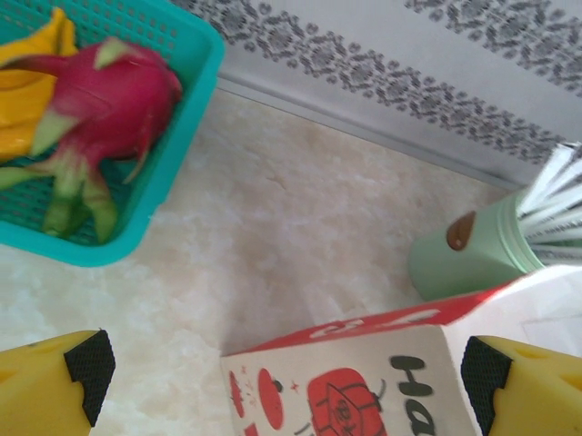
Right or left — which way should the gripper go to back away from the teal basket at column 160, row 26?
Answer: Right
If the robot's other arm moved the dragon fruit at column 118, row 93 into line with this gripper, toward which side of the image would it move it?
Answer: Right
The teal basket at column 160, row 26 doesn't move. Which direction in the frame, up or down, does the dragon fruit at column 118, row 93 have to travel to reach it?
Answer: Up
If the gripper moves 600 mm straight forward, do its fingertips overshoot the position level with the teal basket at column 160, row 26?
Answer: Yes
